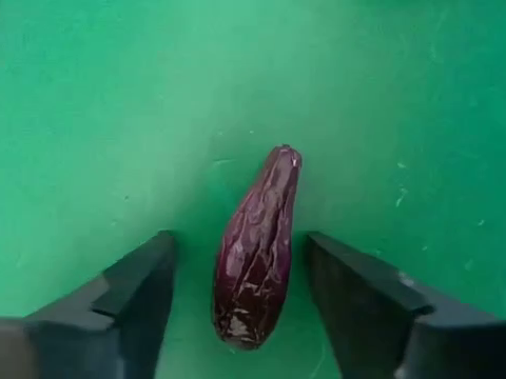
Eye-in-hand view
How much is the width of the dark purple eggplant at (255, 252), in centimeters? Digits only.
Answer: 1.8
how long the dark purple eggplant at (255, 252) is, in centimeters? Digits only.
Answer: 5.4
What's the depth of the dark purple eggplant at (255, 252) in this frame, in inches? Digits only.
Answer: 3.5
